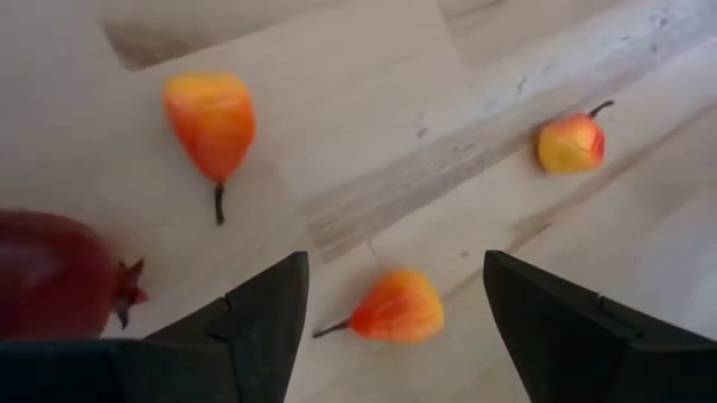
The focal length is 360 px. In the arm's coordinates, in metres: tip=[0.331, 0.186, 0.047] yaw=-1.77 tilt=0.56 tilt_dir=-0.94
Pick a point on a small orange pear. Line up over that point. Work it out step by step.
Small orange pear: pixel (394, 308)
Going straight down, the gripper lands at: (343, 252)
Gap right in the image: about 0.014 m
Gap up in the image: about -0.020 m
Image right, in the arm's axes = (cos(yaw), sin(yaw)) = (cos(-1.77), sin(-1.77)) = (-0.198, -0.980)
Image up, in the arm's axes = (-sin(yaw), cos(yaw)) = (0.980, -0.198)
Move = gap right * image right + gap up * image up = 0.014 * (-0.198, -0.980) + (-0.020) * (0.980, -0.198) = (-0.022, -0.010) m
Goal = tip + move = (0.331, 0.186) + (-0.022, -0.010) = (0.309, 0.176) m
Distance to move = sqrt((-0.022)^2 + (-0.010)^2) = 0.024 m
Lined up before moving (within 0.02 m)? 0.024 >= 0.02, so no
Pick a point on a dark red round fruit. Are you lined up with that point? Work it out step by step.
Dark red round fruit: pixel (50, 274)
Going straight down, the gripper lands at: (343, 252)
Gap right in the image: about -0.087 m
Gap up in the image: about 0.000 m
Image right, in the arm's axes = (cos(yaw), sin(yaw)) = (cos(-1.77), sin(-1.77)) = (-0.198, -0.980)
Image up, in the arm's axes = (-sin(yaw), cos(yaw)) = (0.980, -0.198)
Move = gap right * image right + gap up * image up = -0.087 * (-0.198, -0.980) + 0.000 * (0.980, -0.198) = (0.017, 0.085) m
Goal = tip + move = (0.331, 0.186) + (0.017, 0.085) = (0.348, 0.271) m
Distance to move = sqrt(0.017^2 + 0.085^2) = 0.087 m
Lined up (within 0.02 m)? 0.087 >= 0.02, so no
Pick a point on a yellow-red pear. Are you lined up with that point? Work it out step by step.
Yellow-red pear: pixel (571, 142)
Going straight down, the gripper lands at: (343, 252)
Gap right in the image: about 0.106 m
Gap up in the image: about 0.051 m
Image right, in the arm's axes = (cos(yaw), sin(yaw)) = (cos(-1.77), sin(-1.77)) = (-0.198, -0.980)
Image up, in the arm's axes = (-sin(yaw), cos(yaw)) = (0.980, -0.198)
Move = gap right * image right + gap up * image up = 0.106 * (-0.198, -0.980) + 0.051 * (0.980, -0.198) = (0.029, -0.114) m
Goal = tip + move = (0.331, 0.186) + (0.029, -0.114) = (0.360, 0.072) m
Distance to move = sqrt(0.029^2 + (-0.114)^2) = 0.118 m
Lined up (within 0.02 m)? 0.118 >= 0.02, so no
